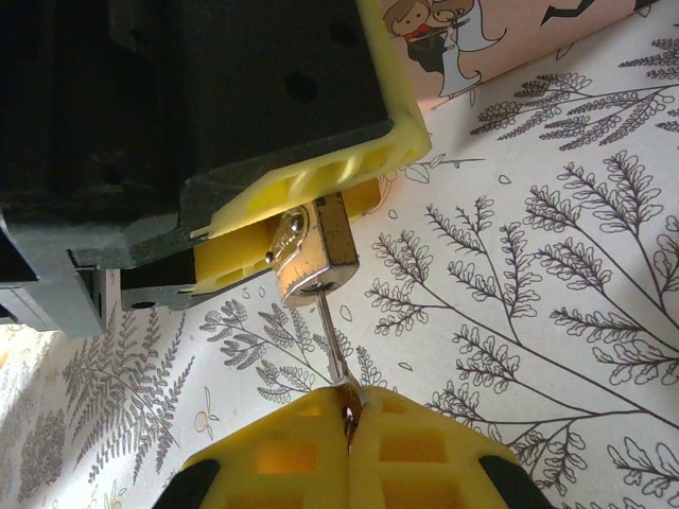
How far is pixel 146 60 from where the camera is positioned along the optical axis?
0.204 feet

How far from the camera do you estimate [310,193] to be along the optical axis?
0.08 metres

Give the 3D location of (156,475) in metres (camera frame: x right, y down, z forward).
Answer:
(-0.079, 0.094, 0.175)

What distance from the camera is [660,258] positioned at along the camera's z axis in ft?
0.29

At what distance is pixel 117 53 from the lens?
61 mm

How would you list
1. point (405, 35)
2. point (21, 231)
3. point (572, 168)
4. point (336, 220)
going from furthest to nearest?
point (405, 35)
point (572, 168)
point (336, 220)
point (21, 231)

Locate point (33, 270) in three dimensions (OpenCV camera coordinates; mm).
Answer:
(-45, 2, 60)

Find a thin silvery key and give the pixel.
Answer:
[331, 339]

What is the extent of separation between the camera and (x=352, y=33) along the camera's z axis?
0.07m

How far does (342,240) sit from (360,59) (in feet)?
0.11

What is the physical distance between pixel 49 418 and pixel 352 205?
0.28 m

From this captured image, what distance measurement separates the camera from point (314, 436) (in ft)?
0.23

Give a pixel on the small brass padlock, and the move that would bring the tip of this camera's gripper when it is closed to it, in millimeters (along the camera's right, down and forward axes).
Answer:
(313,256), offset (-7, -35, -9)

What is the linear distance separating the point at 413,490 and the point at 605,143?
0.314ft

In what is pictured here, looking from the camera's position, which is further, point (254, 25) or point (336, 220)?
point (336, 220)

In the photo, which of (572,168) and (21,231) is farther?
(572,168)

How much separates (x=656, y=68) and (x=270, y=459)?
127 millimetres

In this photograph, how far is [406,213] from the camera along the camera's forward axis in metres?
0.14

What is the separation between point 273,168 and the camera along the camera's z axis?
63 mm
